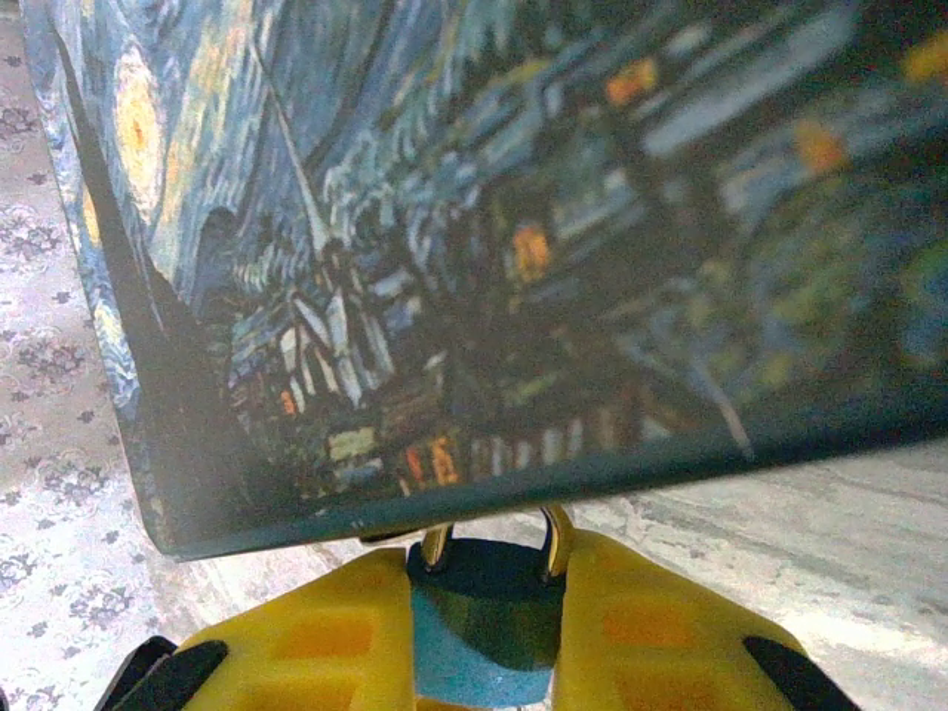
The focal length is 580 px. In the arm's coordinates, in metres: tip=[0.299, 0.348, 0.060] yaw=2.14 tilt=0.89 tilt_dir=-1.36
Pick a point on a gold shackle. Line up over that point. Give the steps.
Gold shackle: at (556, 541)
Where the gripper would land: (633, 501)
Error right in the image ≈ 0.013 m (measured parallel to the ground, though from here the point appears left of the landing spot)
Error up in the image ≈ 0.009 m (measured parallel to the ground, though from here the point appears below the landing spot)
Image right, in the arm's axes = (cos(yaw), sin(yaw)) = (cos(2.14), sin(2.14)) = (-0.539, 0.842)
Image up, in the arm's axes = (-sin(yaw), cos(yaw)) = (-0.842, -0.539)
Move = error right × image right + error up × image up = 0.013 × (-0.539, 0.842) + 0.009 × (-0.842, -0.539) = (-0.015, 0.006) m
New position = tip + move = (0.299, 0.348) + (-0.015, 0.006) = (0.284, 0.354) m
Distance to move = √((-0.015)² + 0.006²) = 0.016 m
Lined up before moving (within 0.02 m)? 0.016 < 0.02, so yes
